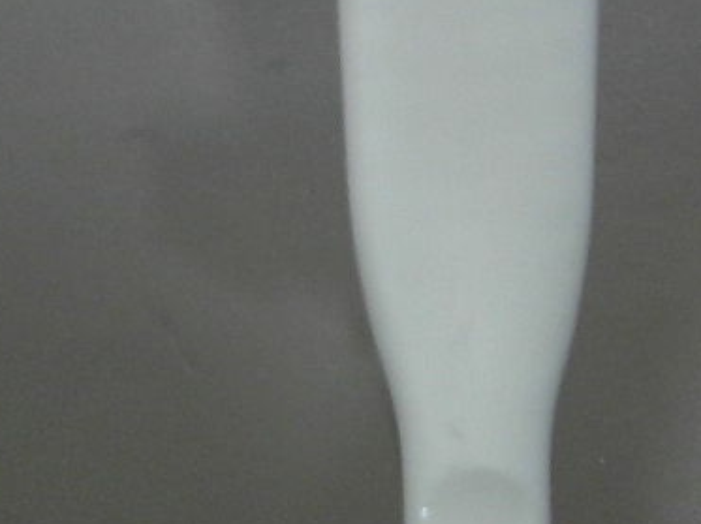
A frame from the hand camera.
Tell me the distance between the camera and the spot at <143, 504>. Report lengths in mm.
Roughly 285 mm.
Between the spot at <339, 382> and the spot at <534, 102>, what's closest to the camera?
The spot at <534, 102>.
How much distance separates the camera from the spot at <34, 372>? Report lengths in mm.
Roughly 282 mm.
